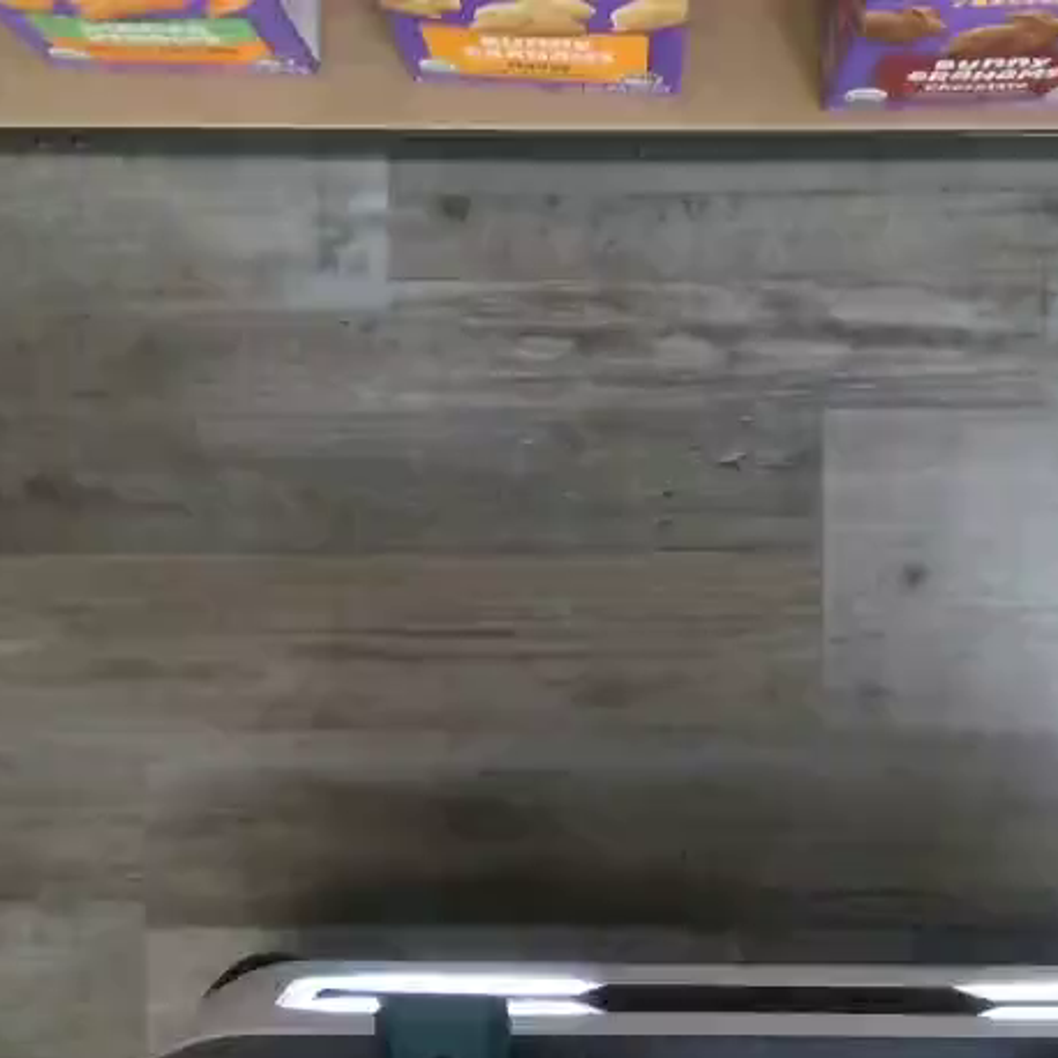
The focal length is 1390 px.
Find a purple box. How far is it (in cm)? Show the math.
Location: (567, 45)
Opposite edges: (398, 47), (684, 47)
Apparent span = 684 - 398 = 286 px
Physical span ~ 13.9 cm
Depth = focal length * physical span / apparent span = 1390 * 13.9 / 286 = 67.6 cm
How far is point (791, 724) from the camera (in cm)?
79.0
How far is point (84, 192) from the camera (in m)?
0.80
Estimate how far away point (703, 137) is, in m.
0.79
